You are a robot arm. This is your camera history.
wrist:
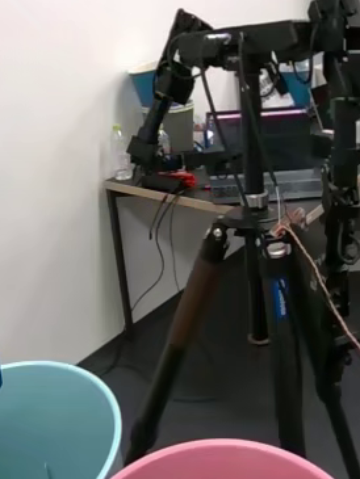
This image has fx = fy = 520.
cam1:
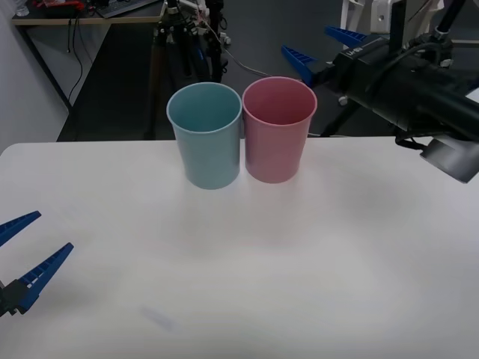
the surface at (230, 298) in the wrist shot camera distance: 8.1 ft
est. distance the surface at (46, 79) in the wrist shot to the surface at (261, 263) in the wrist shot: 3.8 ft
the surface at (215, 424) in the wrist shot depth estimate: 5.8 ft
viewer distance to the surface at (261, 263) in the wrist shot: 2.6 ft
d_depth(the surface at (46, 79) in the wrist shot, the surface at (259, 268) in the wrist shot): 2.8 ft
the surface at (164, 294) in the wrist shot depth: 7.8 ft
